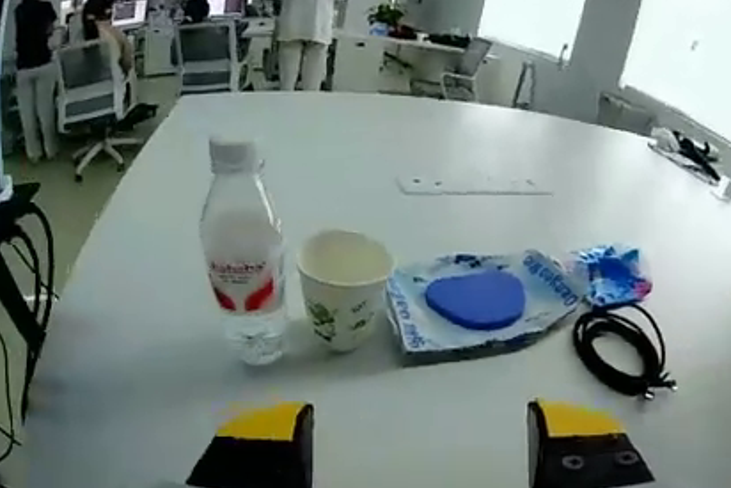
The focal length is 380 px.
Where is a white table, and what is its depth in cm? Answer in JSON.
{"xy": [446, 137], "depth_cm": 80.5}
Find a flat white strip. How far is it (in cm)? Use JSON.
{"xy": [471, 187], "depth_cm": 61.0}
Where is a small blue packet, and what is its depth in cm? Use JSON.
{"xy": [607, 274], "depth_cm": 44.9}
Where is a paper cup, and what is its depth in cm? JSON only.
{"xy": [343, 288], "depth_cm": 25.0}
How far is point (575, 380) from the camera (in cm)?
31.2
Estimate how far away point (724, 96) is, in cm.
177.3
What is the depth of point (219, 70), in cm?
208.8
